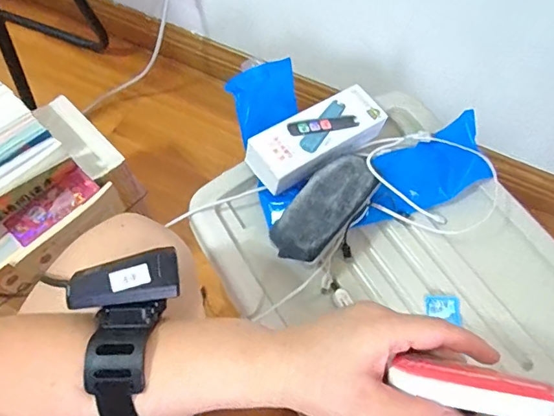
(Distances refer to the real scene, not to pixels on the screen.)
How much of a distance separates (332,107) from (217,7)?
51.4cm

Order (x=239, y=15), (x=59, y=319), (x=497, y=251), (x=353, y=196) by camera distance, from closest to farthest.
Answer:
(x=59, y=319), (x=353, y=196), (x=497, y=251), (x=239, y=15)

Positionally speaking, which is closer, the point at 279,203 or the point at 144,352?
the point at 144,352

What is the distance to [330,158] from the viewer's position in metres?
0.557

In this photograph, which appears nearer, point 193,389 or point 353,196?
point 193,389

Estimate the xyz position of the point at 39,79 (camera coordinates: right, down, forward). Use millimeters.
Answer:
(-522, -283, 1029)

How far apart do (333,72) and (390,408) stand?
799 millimetres

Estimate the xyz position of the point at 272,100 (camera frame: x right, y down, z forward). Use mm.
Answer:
(-6, -135, 588)

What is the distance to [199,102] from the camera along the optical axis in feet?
3.348

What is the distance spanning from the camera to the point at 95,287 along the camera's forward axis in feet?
0.970

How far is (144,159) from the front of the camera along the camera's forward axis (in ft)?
3.298

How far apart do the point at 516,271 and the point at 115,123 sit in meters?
0.794

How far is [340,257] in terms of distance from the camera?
55.8cm

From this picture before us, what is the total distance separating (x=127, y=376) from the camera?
277 millimetres

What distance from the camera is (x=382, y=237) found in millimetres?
569

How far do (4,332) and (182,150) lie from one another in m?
0.759

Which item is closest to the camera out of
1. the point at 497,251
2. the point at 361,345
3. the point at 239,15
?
the point at 361,345

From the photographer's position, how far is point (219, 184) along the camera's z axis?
0.590 m

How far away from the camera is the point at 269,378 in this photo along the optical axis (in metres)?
0.276

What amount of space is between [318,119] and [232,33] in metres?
0.515

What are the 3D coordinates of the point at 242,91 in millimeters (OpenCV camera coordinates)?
(-42, -141, 566)

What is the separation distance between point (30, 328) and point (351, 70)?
2.583ft

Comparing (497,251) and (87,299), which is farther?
(497,251)
